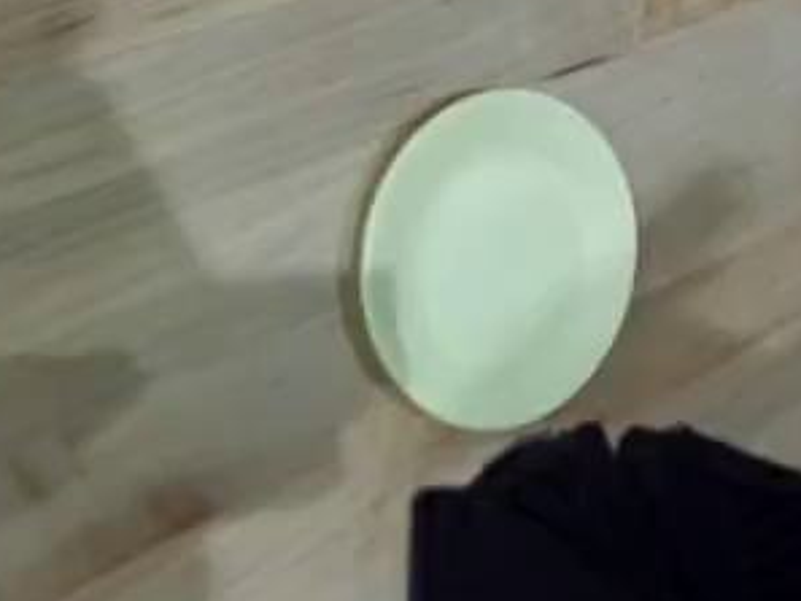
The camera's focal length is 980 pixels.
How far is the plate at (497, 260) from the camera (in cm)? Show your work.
Real size ≈ 11.8 cm
Opposite edges: (460, 429), (528, 89)
Size in pixels = √((528 − 460)² + (429 − 89)²) = 347 px
Distance = focal length × real size ÷ size in pixels = 980 × 11.8 ÷ 347 = 33.3 cm
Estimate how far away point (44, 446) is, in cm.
27.5
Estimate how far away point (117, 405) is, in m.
0.283
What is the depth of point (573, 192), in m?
0.349
